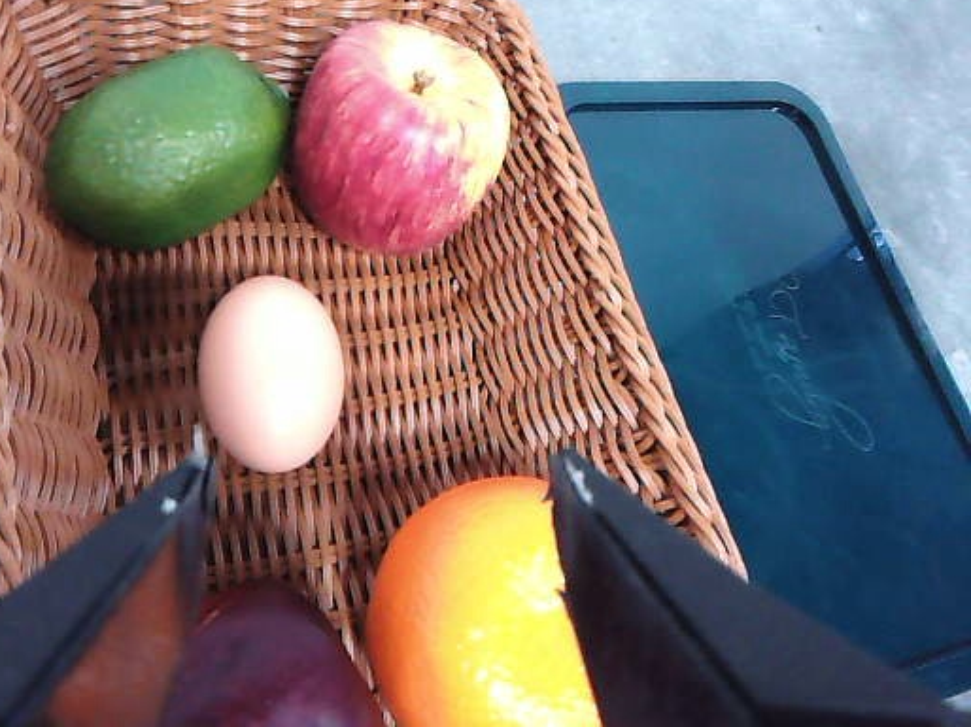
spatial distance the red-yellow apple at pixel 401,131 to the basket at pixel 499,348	89 millimeters.
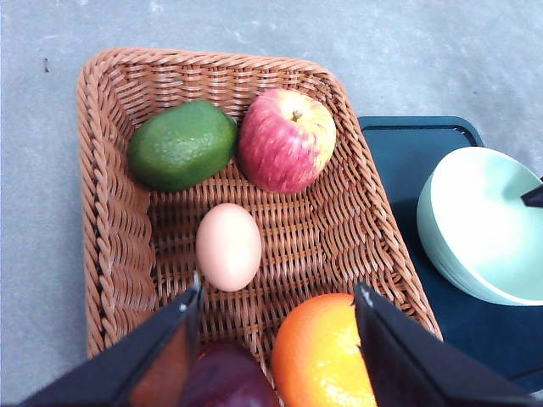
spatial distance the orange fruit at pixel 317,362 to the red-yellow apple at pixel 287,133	143 millimeters.
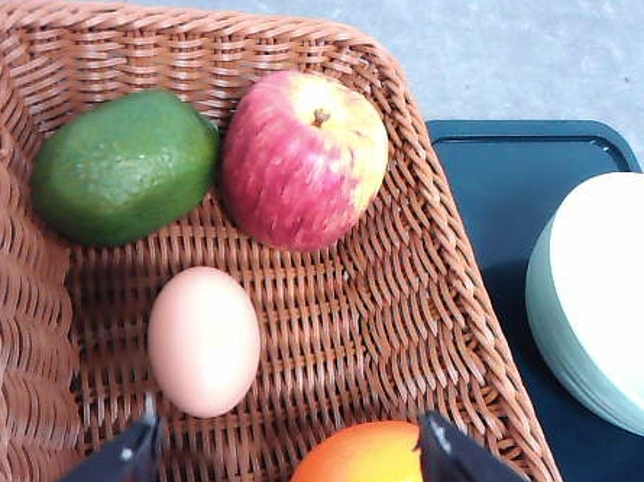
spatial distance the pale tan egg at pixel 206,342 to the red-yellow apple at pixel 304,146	85 millimeters.
